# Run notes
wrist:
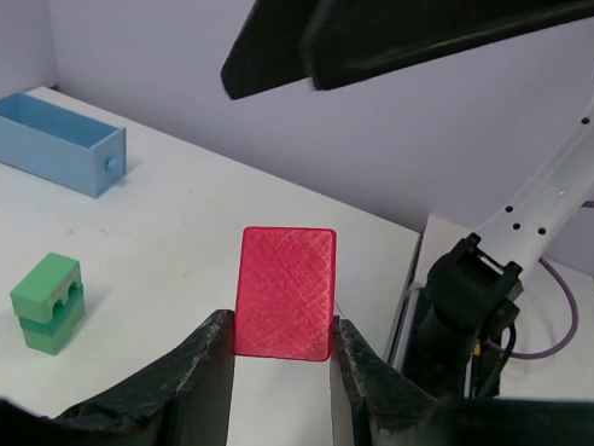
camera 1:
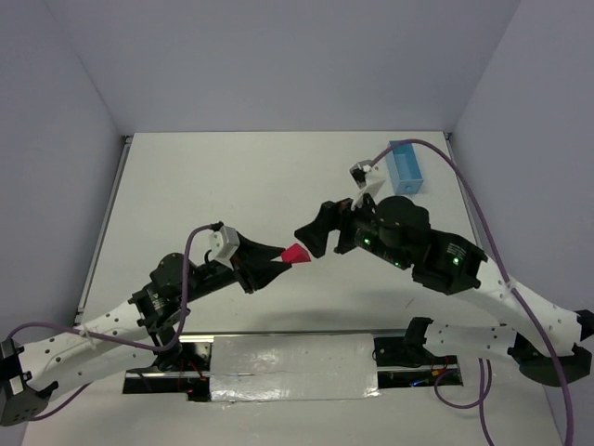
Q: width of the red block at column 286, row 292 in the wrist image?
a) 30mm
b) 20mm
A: a
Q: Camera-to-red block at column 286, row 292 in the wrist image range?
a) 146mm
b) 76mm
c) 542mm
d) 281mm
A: a
